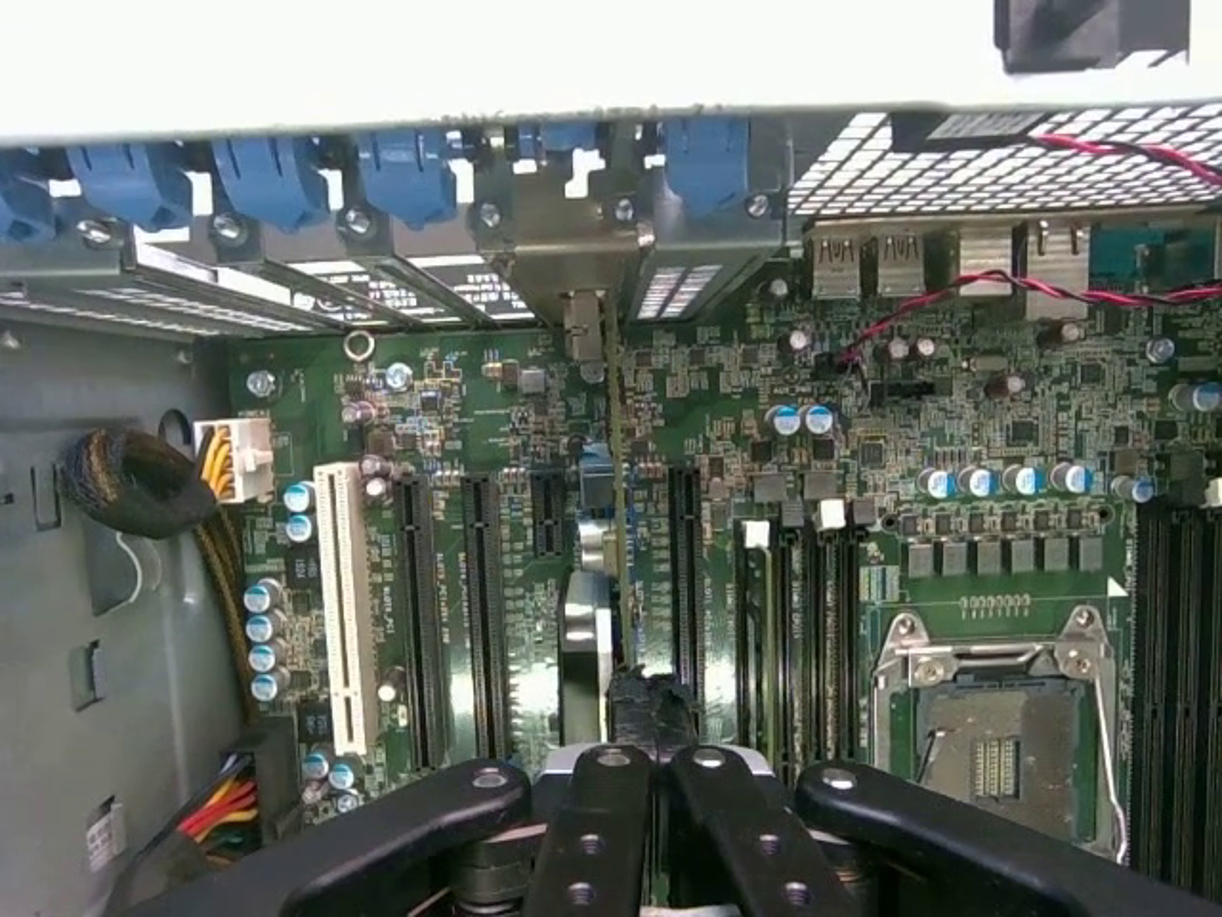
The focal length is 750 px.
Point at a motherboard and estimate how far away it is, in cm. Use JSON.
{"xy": [875, 553], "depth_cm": 23.0}
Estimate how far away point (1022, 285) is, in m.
0.185
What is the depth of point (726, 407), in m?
0.226
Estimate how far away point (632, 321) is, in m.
0.224
